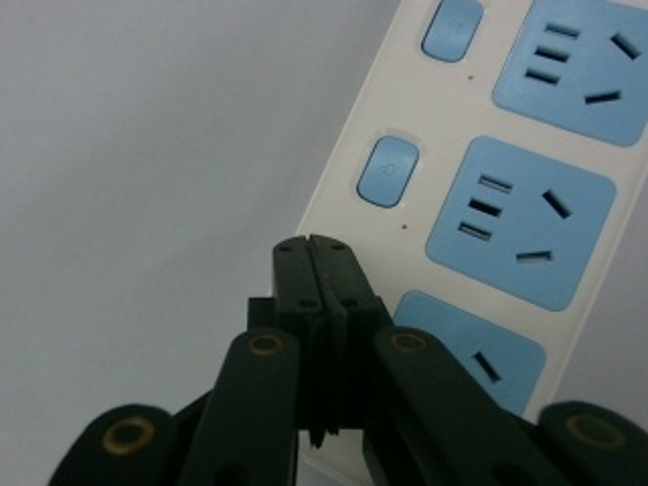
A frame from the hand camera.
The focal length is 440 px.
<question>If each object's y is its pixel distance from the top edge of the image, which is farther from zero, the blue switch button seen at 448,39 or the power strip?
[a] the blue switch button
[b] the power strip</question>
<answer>b</answer>
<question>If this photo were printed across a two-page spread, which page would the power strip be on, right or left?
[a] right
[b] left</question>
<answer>a</answer>
